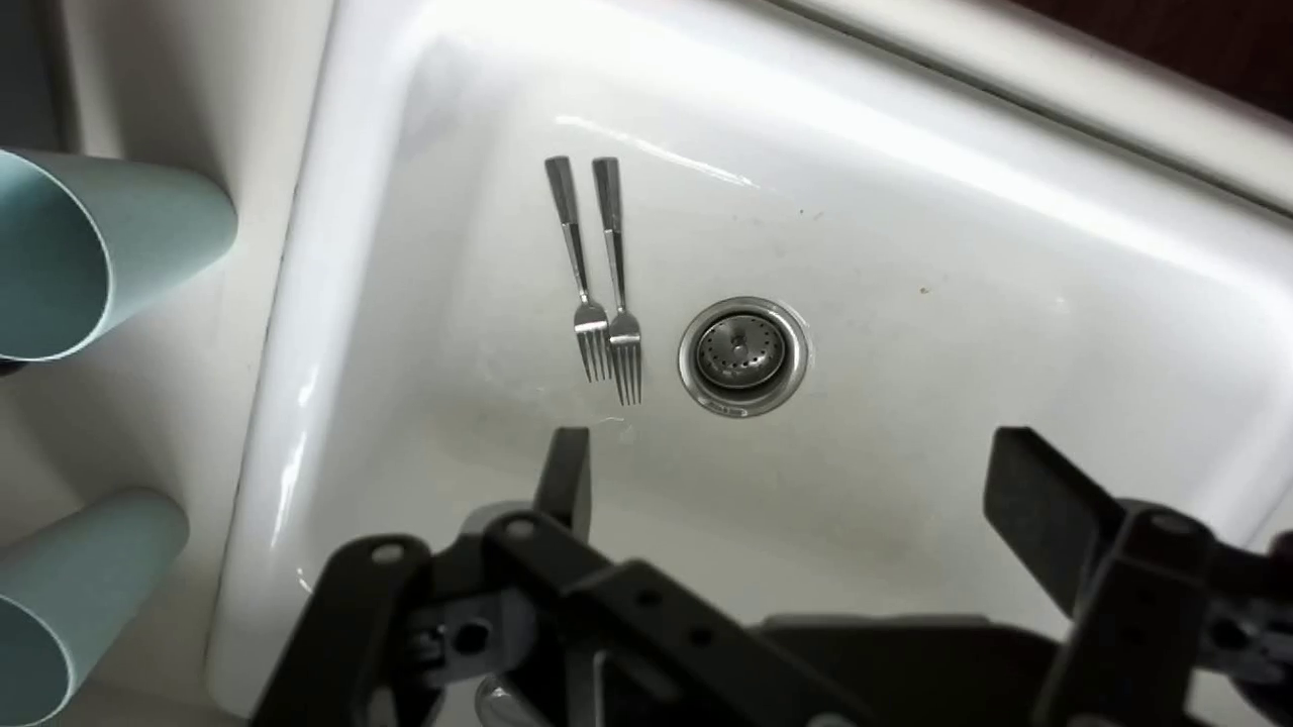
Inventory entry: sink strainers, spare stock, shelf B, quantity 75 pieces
**Question:** Estimate the drain seen at (741,353)'s real width, not how big it looks in the image. Reply in plain English.
**Answer:** Close to 11.2 cm.

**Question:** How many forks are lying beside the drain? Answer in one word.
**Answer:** Two

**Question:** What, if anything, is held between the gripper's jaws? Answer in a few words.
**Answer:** Nothing, they are empty

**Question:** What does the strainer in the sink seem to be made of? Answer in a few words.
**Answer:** Shiny metal

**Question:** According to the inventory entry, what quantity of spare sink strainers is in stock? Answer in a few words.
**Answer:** 75 pieces

